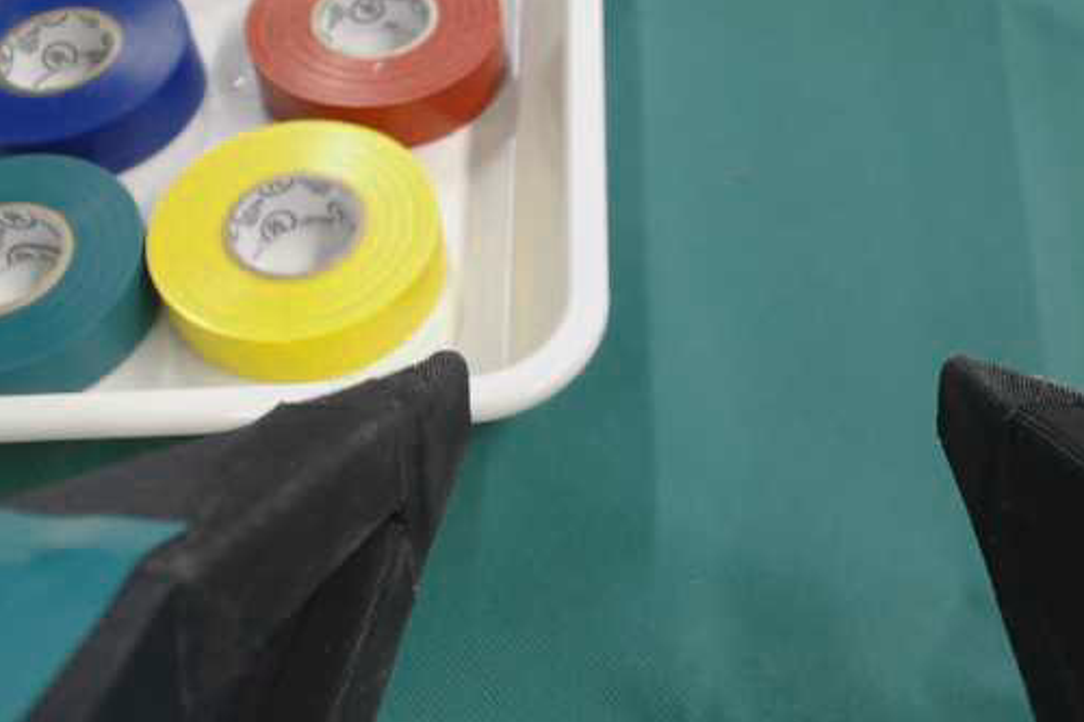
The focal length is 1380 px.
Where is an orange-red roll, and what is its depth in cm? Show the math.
Location: (373, 31)
Opposite edges: (252, 9), (505, 60)
Span in the image = √((505 − 252)² + (60 − 9)²) = 258 px
True span ≈ 7.6 cm
Depth = focal length × true span / span in the image = 1380 × 7.6 / 258 = 40.7 cm
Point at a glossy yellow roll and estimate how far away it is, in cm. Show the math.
Location: (295, 241)
Opposite edges: (156, 288), (438, 217)
Span in the image = √((438 − 156)² + (288 − 217)²) = 291 px
True span ≈ 7.2 cm
Depth = focal length × true span / span in the image = 1380 × 7.2 / 291 = 34.1 cm
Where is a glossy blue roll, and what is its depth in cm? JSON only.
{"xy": [89, 89], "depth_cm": 38.8}
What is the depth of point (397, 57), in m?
0.40
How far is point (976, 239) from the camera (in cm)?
38.4
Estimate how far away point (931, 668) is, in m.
0.31
